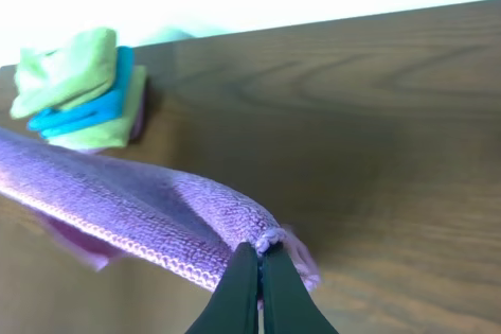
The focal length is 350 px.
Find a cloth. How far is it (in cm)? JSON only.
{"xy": [63, 77], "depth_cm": 47.4}
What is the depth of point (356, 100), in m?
0.394
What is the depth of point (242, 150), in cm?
42.9
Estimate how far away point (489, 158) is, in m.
0.310
